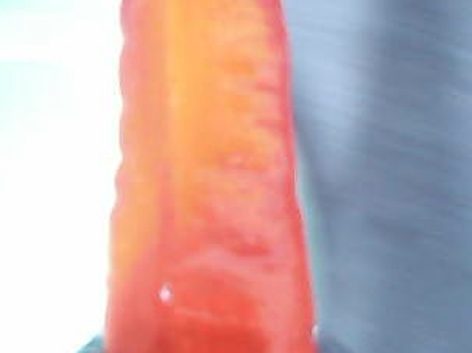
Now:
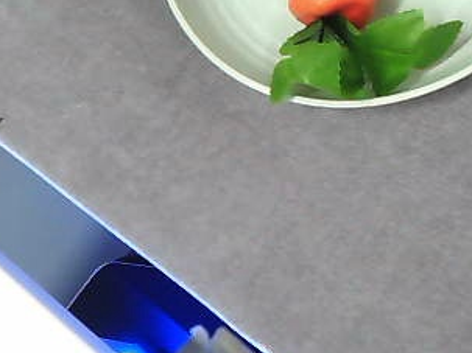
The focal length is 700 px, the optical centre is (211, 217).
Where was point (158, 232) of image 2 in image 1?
out of view
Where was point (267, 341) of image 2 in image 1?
out of view
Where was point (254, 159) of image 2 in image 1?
out of view
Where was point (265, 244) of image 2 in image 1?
out of view
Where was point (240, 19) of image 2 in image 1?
out of view
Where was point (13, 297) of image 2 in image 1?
out of view
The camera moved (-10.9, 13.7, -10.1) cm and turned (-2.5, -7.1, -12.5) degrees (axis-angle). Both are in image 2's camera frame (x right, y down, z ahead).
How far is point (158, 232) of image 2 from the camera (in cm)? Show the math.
In image 1: out of view, so can't triangulate
Depth ≈ 35.3 cm
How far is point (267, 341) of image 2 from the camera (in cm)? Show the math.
In image 1: out of view, so can't triangulate
Depth ≈ 33.1 cm
